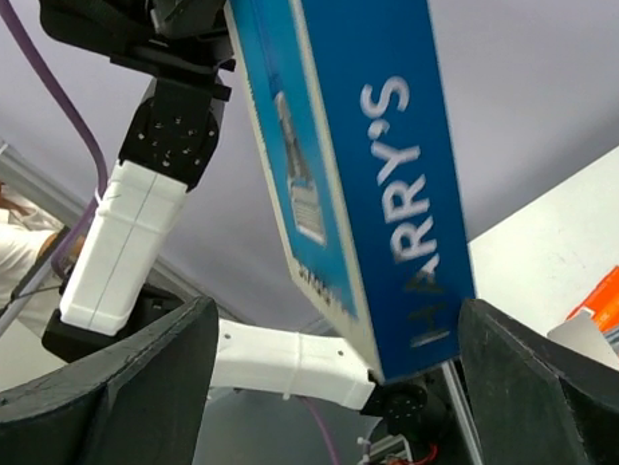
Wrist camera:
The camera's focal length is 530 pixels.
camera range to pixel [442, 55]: 662 mm.
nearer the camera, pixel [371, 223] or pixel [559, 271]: Pixel [371, 223].
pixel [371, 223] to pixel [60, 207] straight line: 686 mm.
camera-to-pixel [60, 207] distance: 731 mm.
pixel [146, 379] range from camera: 97 mm.
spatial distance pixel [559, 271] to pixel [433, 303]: 574 mm.
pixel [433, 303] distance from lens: 151 mm.
